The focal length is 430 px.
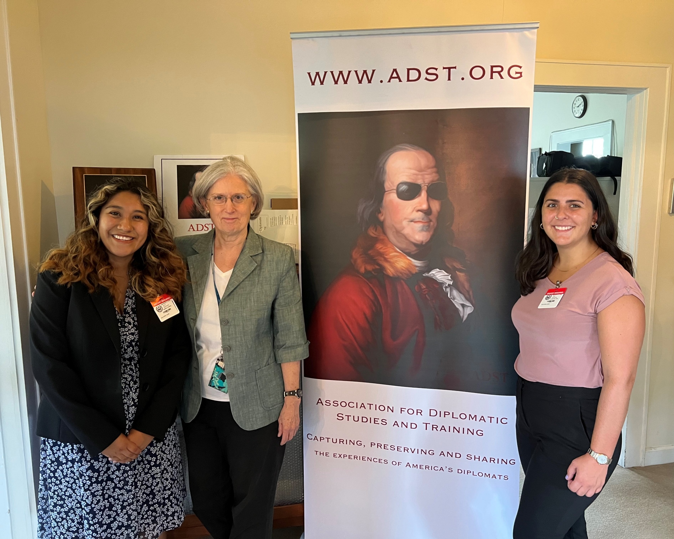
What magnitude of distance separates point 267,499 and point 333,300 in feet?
2.62

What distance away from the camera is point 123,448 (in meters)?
1.39

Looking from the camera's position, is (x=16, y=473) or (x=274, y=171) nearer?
(x=16, y=473)

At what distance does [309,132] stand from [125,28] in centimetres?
119

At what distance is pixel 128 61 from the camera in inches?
84.7

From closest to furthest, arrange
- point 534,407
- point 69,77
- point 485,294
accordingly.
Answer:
1. point 534,407
2. point 485,294
3. point 69,77

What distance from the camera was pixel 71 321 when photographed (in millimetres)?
1367

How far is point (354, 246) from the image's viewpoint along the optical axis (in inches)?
69.7

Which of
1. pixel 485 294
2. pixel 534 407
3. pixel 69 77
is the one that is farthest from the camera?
pixel 69 77

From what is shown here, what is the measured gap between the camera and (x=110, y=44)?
6.99 feet

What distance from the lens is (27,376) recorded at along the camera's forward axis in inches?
67.1

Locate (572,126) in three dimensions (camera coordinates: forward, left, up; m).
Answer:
(4.35, -2.37, 1.44)

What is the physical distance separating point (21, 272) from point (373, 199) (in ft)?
4.64

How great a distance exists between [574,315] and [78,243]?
158 cm

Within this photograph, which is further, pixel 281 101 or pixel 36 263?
pixel 281 101

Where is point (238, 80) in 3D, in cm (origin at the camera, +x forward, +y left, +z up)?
(222, 51, 97)

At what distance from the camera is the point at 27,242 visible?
1747 mm

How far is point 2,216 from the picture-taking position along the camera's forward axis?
162cm

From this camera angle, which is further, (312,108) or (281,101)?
(281,101)

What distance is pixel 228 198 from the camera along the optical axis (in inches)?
59.7

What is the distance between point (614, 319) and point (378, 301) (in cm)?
83

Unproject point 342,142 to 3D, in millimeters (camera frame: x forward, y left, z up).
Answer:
(1725, -23, 508)

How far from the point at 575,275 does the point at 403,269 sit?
0.62 metres
